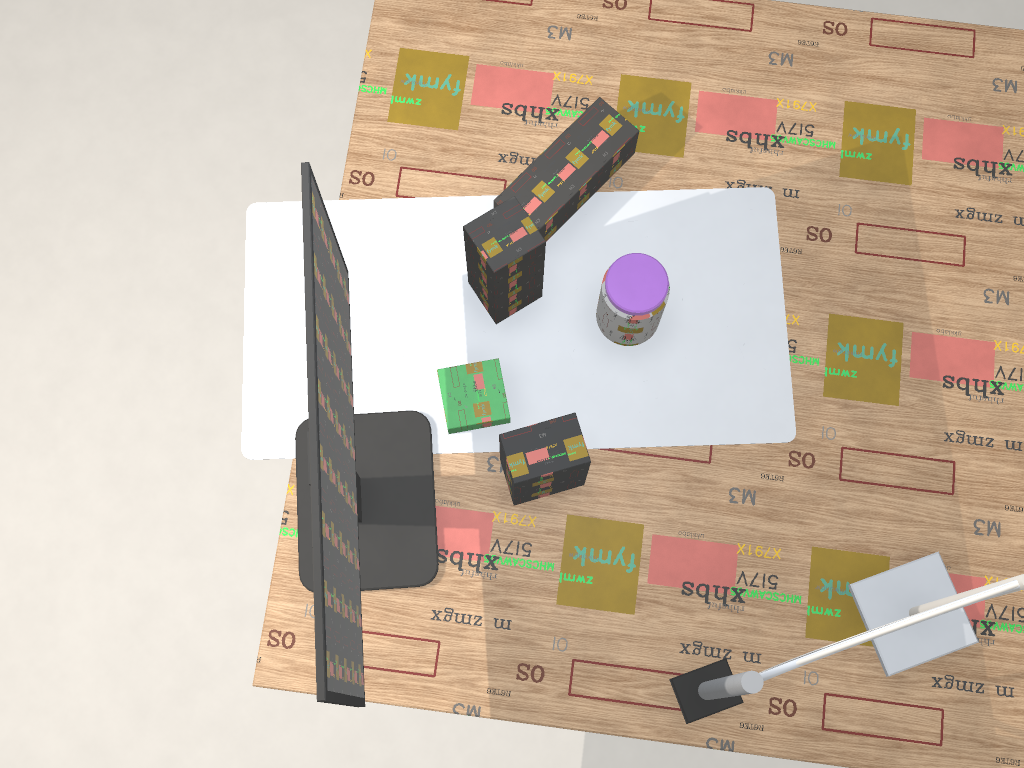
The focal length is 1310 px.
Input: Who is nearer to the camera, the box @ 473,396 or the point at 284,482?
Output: the box @ 473,396
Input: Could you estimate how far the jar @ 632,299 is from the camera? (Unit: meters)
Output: 1.54 metres
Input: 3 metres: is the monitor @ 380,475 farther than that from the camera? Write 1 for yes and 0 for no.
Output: 0
